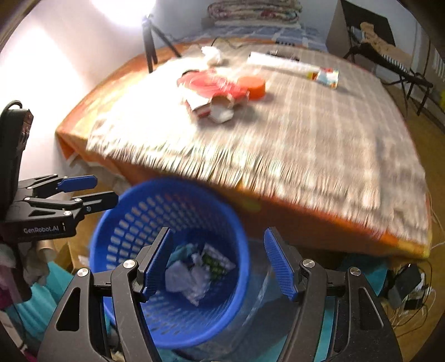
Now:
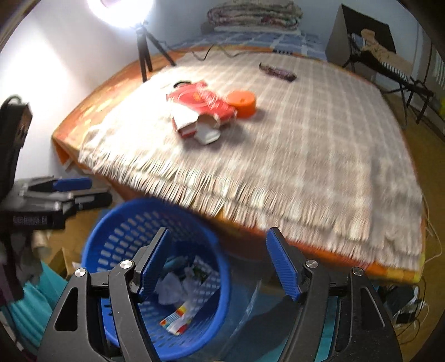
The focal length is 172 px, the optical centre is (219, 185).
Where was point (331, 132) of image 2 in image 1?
[336, 114]
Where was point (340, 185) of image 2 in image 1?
[348, 159]
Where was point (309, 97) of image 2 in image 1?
[314, 83]
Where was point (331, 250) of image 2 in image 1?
[347, 217]
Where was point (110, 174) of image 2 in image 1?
[122, 156]
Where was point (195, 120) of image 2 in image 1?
[209, 101]
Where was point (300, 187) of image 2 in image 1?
[313, 160]
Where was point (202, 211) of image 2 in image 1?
[221, 182]
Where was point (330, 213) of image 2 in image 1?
[342, 183]
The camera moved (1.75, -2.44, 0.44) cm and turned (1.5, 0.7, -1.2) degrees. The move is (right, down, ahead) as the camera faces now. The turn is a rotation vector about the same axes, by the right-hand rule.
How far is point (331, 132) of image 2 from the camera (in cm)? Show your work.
Match in image 1: (336, 114)
Lens distortion: too large to triangulate
Depth by eye ≈ 20.2 cm
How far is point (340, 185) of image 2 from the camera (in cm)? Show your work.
Match in image 1: (348, 159)
Lens distortion: too large to triangulate
Depth by eye ≈ 16.3 cm
